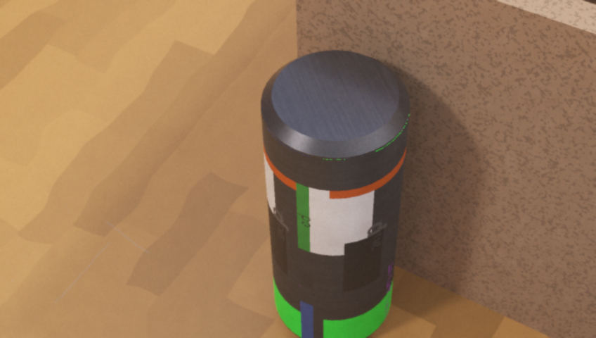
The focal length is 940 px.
How much distance separates the camera from the can seen at [334, 190]?
=> 0.330 m
How much distance separates the camera from the spot at pixel [287, 65]?
=> 0.341 m
How much distance separates the camera from the spot at pixel [540, 252]?
=> 0.382 m
How much distance separates the camera from the spot at pixel [228, 132]?
=> 0.502 m
How much distance separates the camera from the spot at pixel [430, 162]?
=> 0.379 m
How much distance separates the camera from the spot at pixel [331, 27]?
=> 0.356 m
How much distance separates the camera from the spot at pixel [504, 82]?
=> 0.329 m
Please tell me the depth of the spot at pixel [347, 211] as seen from the camera.
=> 0.339 m
